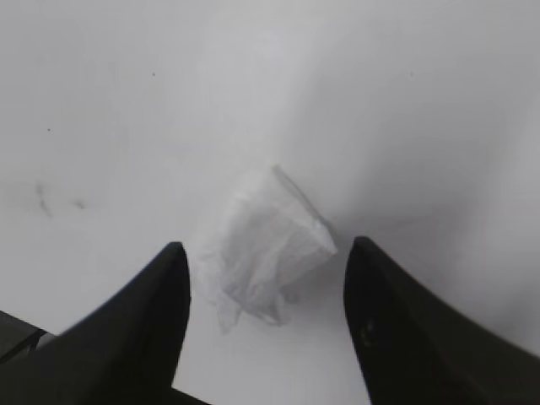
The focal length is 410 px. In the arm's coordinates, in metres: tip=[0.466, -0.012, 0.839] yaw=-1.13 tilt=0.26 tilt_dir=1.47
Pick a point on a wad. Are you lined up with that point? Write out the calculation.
Wad: at (266, 248)
Where the gripper would land: (295, 207)
Offset right in the image ~ -0.013 m
Offset up in the image ~ -0.019 m
Image right, in the arm's axes = (cos(yaw), sin(yaw)) = (cos(-1.13), sin(-1.13)) = (0.427, -0.904)
Image up, in the arm's axes = (-sin(yaw), cos(yaw)) = (0.904, 0.427)
Move = offset right * image right + offset up * image up = -0.013 * (0.427, -0.904) + (-0.019) * (0.904, 0.427) = (-0.023, 0.004) m
Target = tip + move = (0.466, -0.012) + (-0.023, 0.004) = (0.443, -0.008) m
Distance to move = sqrt((-0.023)**2 + 0.004**2) = 0.023 m
Lined up (within 0.02 m)? 0.023 >= 0.02, so no
